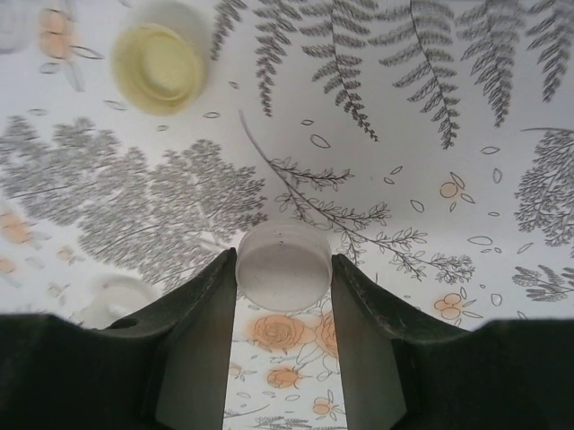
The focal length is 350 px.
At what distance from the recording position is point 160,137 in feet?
0.472

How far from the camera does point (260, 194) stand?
15.5cm

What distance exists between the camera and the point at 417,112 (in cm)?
13.4

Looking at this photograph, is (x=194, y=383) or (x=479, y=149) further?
(x=479, y=149)

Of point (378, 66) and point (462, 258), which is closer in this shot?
point (378, 66)

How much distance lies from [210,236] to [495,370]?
141mm

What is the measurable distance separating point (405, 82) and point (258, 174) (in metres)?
0.067

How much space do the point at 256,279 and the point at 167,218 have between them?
55mm

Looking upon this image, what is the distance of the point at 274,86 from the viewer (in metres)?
0.132

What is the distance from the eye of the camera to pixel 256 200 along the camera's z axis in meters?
0.156

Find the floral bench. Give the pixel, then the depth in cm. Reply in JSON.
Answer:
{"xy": [430, 107], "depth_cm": 13.3}

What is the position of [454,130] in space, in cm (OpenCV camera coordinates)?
(6.4, -3.2, 13.7)

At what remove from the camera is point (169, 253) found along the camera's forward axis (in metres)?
0.172

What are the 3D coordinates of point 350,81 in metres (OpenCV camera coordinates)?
(0.023, -0.049, 0.130)

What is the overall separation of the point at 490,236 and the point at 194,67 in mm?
144

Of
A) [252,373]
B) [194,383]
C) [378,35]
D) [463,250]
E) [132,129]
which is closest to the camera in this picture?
[194,383]

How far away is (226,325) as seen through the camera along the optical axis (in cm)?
12.0

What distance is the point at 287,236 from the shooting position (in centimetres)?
13.3

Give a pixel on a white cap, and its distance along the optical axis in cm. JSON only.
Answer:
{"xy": [283, 273], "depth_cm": 13.7}
